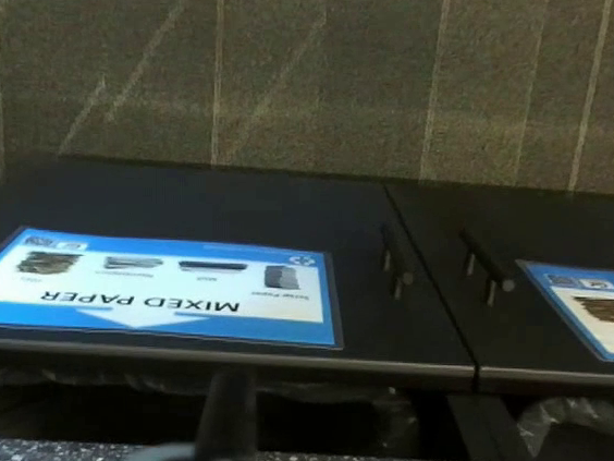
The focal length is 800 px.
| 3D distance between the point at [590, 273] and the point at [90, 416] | 47.9 cm. |
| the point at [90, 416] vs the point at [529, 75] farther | The point at [529, 75]. |
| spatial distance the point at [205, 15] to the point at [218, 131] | 15.8 cm. |
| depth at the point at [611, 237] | 91.7 cm. |
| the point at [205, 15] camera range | 112.5 cm. |
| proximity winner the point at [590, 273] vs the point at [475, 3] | The point at [590, 273]. |
